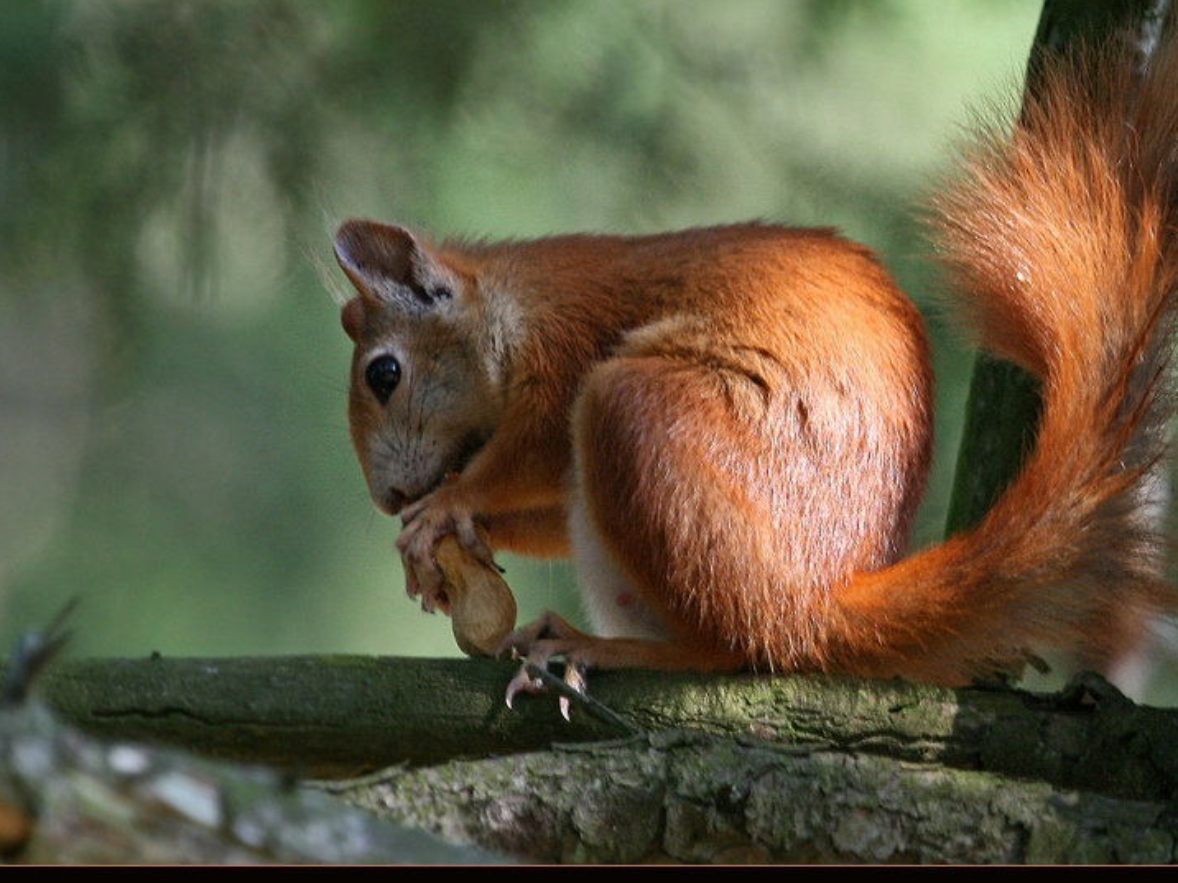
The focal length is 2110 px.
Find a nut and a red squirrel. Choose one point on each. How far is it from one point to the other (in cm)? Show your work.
Nut: at (476, 599), depth ≈ 57.6 cm
Red squirrel: at (821, 397), depth ≈ 56.6 cm
Difference in the image plane ≈ 10.8 cm
Depth difference = 57.6 - 56.6 = 1.0 cm
Total distance = sqrt(difference in the image plane^2 + depth difference^2) = sqrt(10.8^2 + 1.0^2) = 10.8 cm
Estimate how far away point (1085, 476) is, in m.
0.530
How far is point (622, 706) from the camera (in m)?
0.524
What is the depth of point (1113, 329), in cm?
53.4
